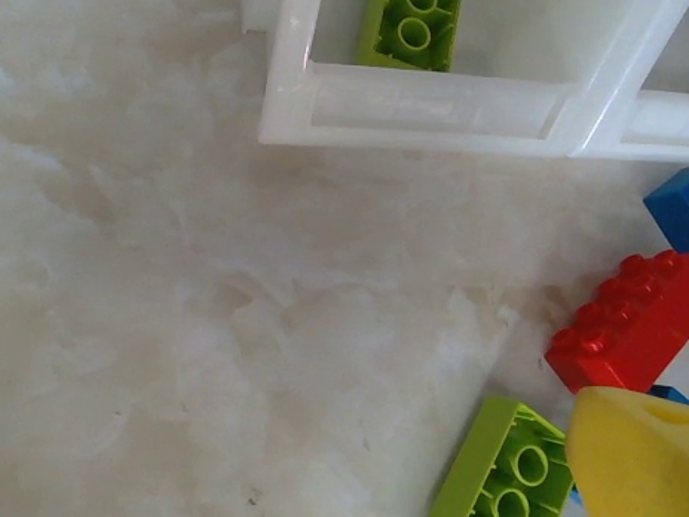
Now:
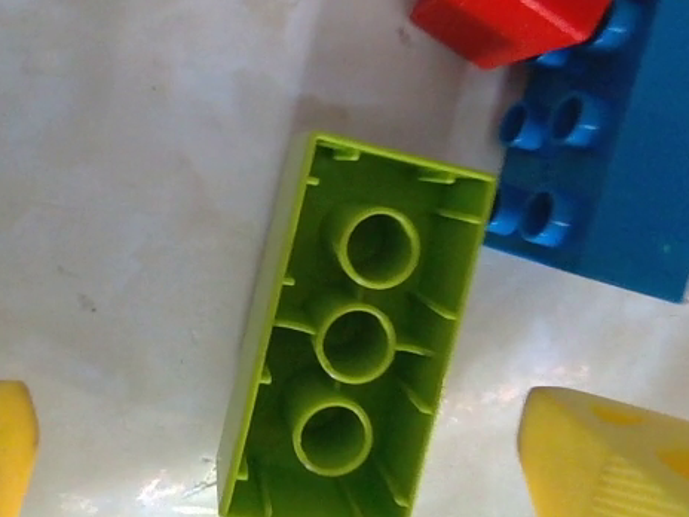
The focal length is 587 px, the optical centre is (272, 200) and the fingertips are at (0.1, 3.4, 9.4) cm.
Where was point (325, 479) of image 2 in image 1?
out of view
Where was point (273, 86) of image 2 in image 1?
[479, 366]
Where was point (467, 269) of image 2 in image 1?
[564, 490]
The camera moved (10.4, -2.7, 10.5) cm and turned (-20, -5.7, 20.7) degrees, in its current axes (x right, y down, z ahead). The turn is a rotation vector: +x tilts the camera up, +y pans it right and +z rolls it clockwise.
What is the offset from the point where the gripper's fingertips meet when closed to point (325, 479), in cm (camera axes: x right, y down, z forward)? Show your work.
Same point in image 1: out of view, so can't triangulate
Depth by eye ~ 10.4 cm
Right of the camera = (x - centre x) * depth / focal length = (325 - 272) * 10.4 / 587 = 0.9 cm
Down from the camera = (y - centre y) * depth / focal length = (479 - 200) * 10.4 / 587 = 4.9 cm
From the fingertips = (right, down, depth) - fingertips = (0.9, 4.9, 10.4) - (0.1, 3.4, 9.4) = (0.8, 1.5, 1.0) cm
Between the fingers? no
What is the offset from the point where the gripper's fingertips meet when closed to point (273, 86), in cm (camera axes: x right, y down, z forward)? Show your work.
Same point in image 1: (479, 366)
Lens distortion: small
Without the rotation = (479, 366) rotated by (20, 5.7, -20.7) degrees = (553, 67)
Parallax in x = 553 - 273 = 280 px
Pixels from centre = 553 - 272 = 281 px
Depth = (focal length * move right - pixels from centre * move ahead) / parallax = (587 * 10.4 - 281 * 10.5) / 280 = (6104.8 - 2950.5) / 280 = 3154.3 / 280 = 11.3 cm
Right of the camera = (x - centre x) * depth / focal length = (273 - 272) * 11.3 / 587 = 0.0 cm
Down from the camera = (y - centre y) * depth / focal length = (86 - 200) * 11.3 / 587 = -2.2 cm
From the fingertips = (right, down, depth) - fingertips = (0.0, -2.2, 11.3) - (0.1, 3.4, 9.4) = (-0.1, -5.6, 1.9) cm
Between the fingers? no
